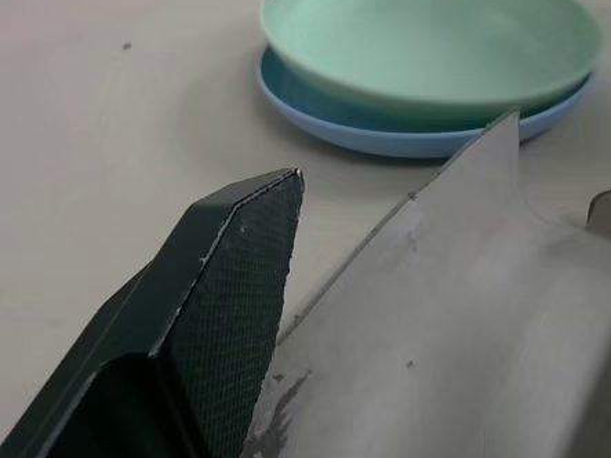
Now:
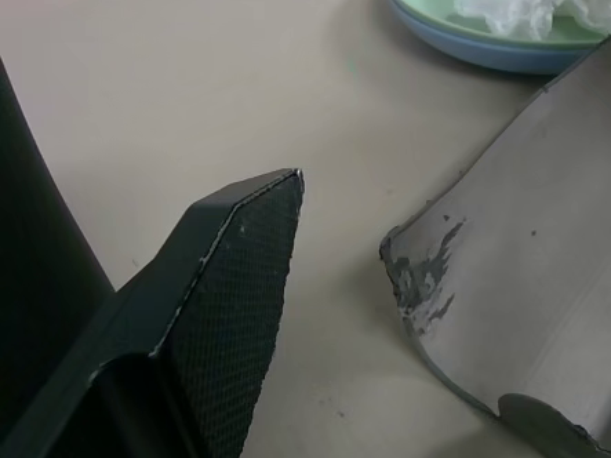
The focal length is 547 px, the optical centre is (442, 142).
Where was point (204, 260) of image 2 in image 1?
on the gripper
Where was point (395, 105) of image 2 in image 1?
hidden
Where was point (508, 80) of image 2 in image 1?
[392, 170]
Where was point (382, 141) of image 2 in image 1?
hidden
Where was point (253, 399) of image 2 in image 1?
on the gripper
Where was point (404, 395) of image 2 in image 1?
out of view
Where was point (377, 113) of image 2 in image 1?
hidden
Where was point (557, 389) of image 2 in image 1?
out of view
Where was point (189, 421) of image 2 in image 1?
on the gripper
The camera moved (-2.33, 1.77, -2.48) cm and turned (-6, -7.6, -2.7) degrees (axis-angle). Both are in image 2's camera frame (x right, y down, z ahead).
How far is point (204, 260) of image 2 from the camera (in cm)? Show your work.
In image 1: it moves with the camera, so can't triangulate
Depth by eye ≈ 6.4 cm
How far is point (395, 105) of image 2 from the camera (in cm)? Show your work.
In image 1: hidden, so can't triangulate
Depth by eye ≈ 27.7 cm
